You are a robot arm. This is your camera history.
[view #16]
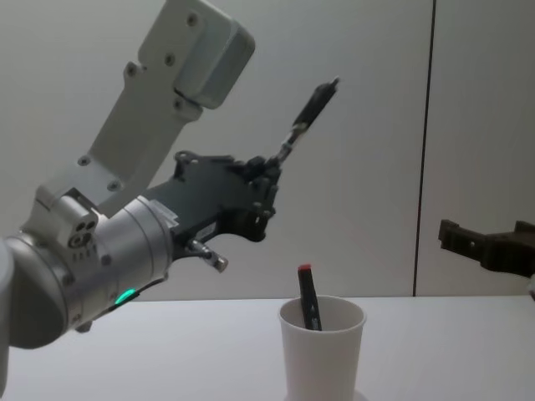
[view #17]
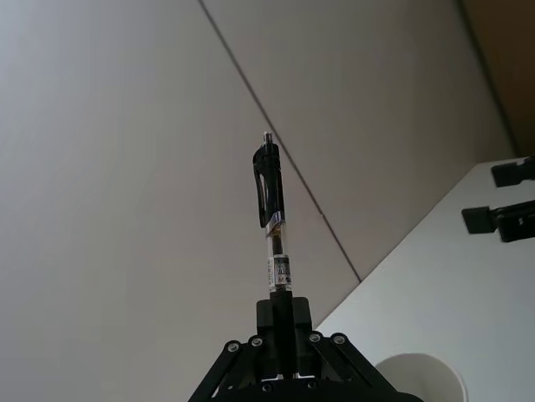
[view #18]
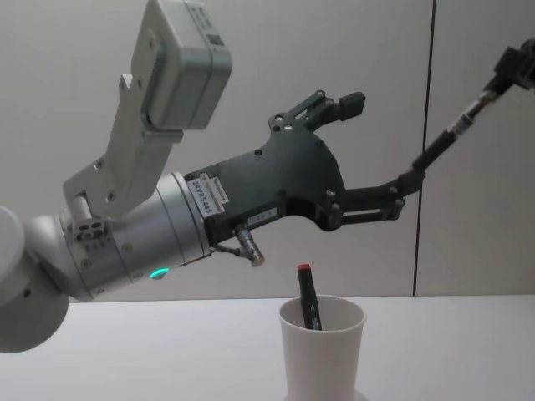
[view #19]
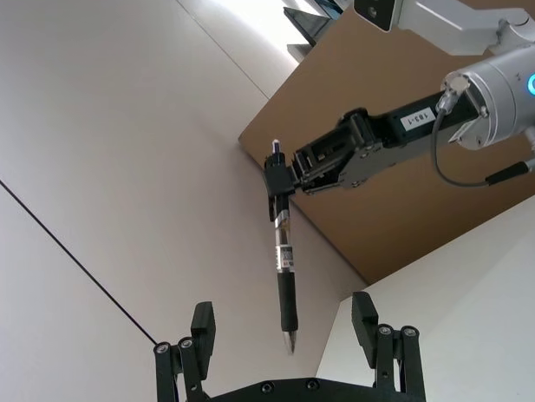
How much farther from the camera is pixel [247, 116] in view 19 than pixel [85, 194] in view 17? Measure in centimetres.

63 cm

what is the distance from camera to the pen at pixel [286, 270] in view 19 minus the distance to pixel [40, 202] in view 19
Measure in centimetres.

-30 cm

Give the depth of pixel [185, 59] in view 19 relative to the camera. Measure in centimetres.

100 cm

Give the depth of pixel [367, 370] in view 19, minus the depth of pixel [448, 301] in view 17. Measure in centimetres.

12 cm

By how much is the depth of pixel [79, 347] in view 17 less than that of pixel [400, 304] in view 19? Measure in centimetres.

27 cm

